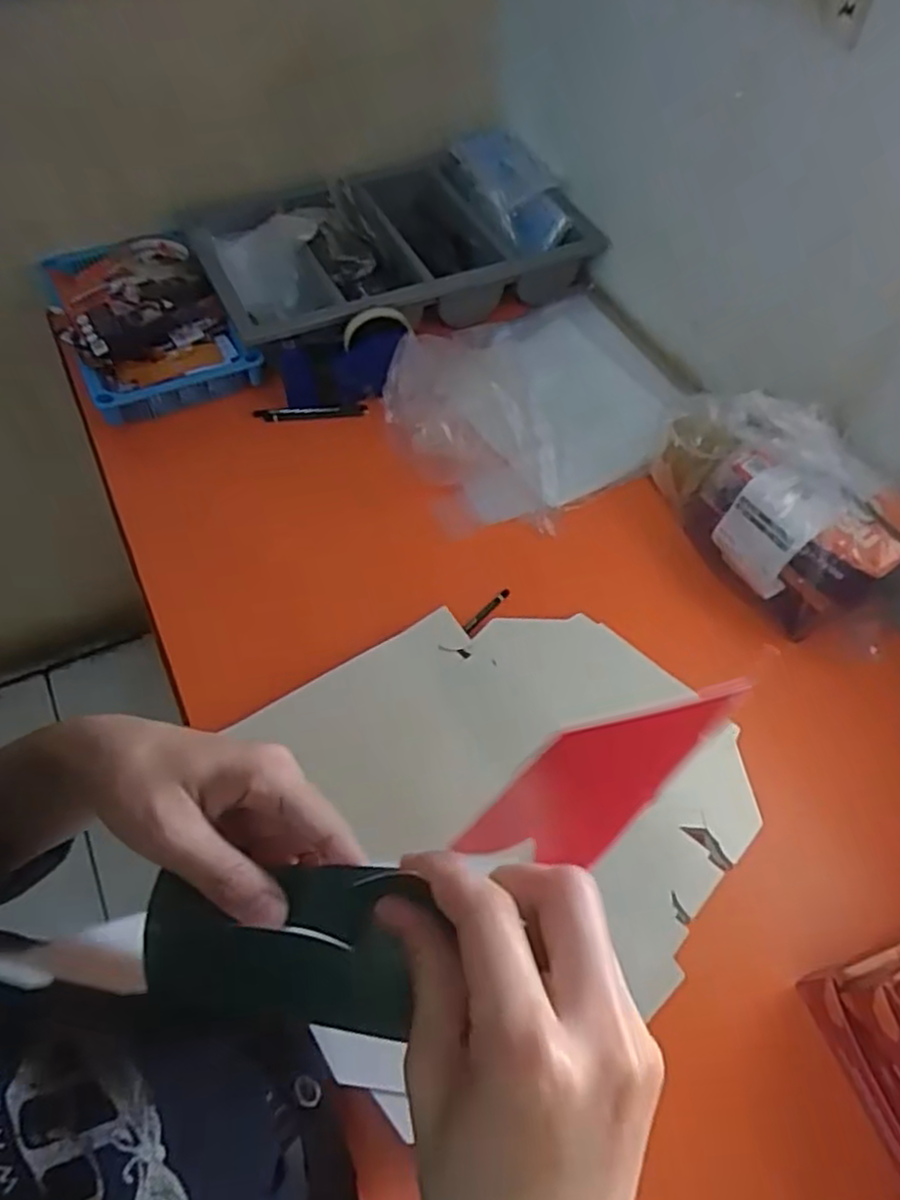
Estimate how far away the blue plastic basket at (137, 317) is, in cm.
94.8
